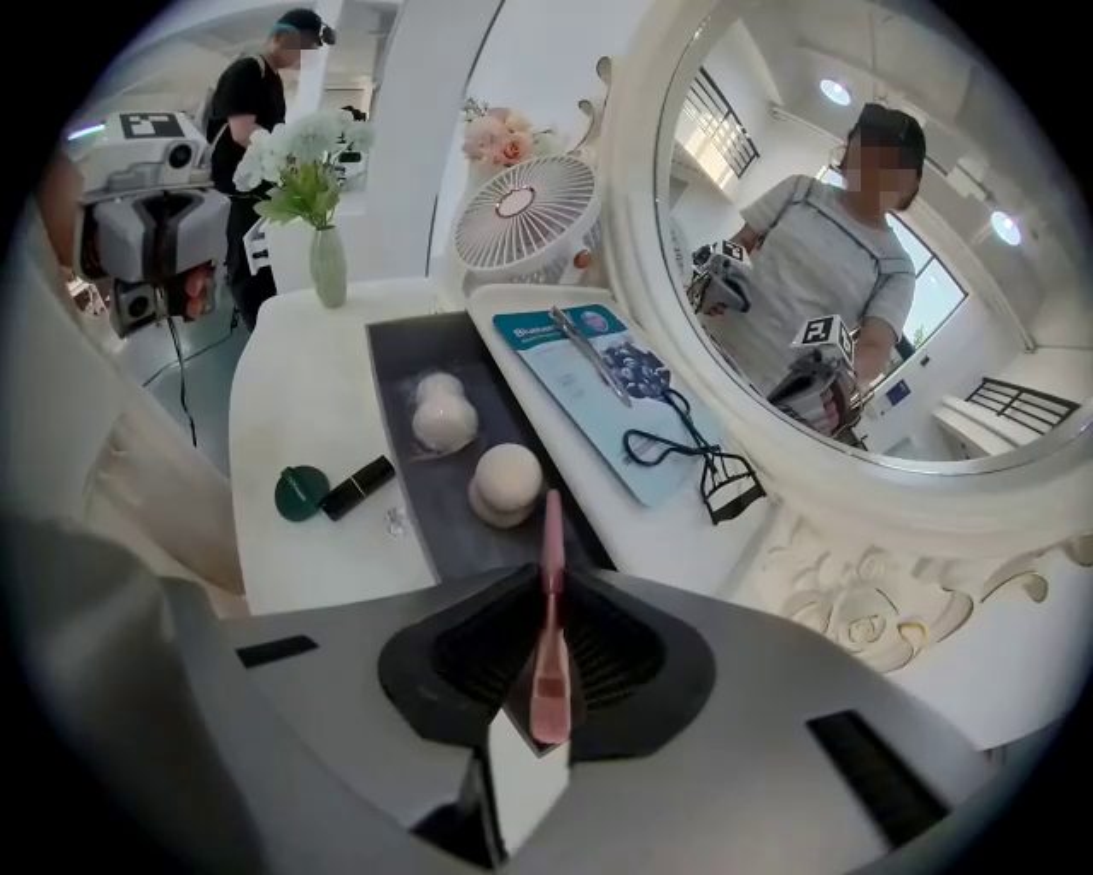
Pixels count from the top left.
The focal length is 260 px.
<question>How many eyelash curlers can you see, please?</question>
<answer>There is one eyelash curler.</answer>
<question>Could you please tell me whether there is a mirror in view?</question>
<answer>Yes, there is a mirror in view.</answer>
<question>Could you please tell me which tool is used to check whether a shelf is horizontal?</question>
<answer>A spirit level</answer>
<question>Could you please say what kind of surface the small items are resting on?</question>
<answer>A white tabletop</answer>
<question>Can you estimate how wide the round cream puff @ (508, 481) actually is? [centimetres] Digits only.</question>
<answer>3.5</answer>
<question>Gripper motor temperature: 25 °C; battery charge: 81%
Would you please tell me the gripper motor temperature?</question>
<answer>25 °C</answer>
